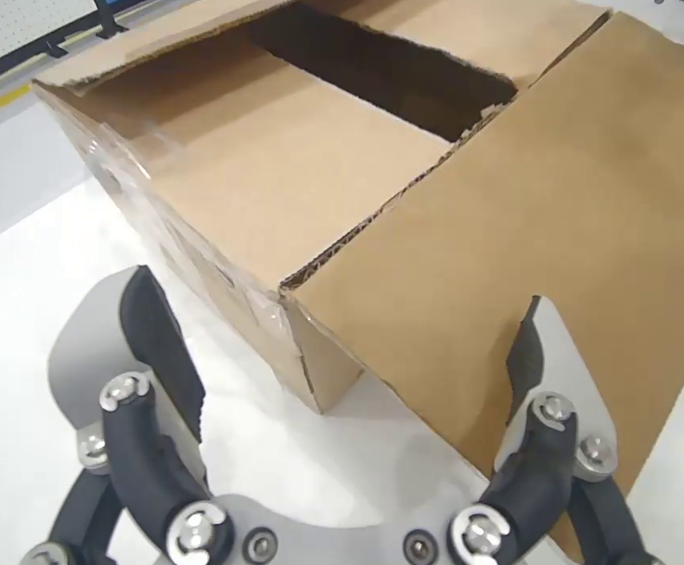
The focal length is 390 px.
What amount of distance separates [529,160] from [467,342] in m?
0.096

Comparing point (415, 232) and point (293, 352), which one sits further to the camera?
point (293, 352)

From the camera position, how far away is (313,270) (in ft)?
0.470

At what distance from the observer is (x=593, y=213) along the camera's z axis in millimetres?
161

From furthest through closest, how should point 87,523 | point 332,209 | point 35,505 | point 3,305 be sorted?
point 3,305 > point 35,505 > point 332,209 > point 87,523

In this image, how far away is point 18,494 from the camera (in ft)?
0.805

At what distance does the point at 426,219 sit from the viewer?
0.153m

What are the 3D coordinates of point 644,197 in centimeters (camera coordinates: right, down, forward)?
(13.6, -3.8, 16.8)

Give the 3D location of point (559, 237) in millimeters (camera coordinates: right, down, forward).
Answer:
(87, -18, 153)

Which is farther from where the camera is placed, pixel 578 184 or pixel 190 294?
pixel 190 294

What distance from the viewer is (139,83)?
227 millimetres

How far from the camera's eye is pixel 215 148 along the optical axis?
188 mm

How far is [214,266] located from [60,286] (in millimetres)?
251

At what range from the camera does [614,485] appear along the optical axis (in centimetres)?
7.7

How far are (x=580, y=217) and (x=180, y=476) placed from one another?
0.556 feet

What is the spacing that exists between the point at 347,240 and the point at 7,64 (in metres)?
2.469

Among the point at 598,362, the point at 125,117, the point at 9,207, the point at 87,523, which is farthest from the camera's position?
the point at 9,207

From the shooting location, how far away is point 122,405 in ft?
0.237

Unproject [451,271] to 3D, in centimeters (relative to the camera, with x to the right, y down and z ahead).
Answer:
(4.1, -0.4, 14.2)

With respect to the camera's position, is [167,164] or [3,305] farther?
[3,305]

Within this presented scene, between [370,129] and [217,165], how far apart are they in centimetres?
7.8

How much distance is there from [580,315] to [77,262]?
15.65 inches

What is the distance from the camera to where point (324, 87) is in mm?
218
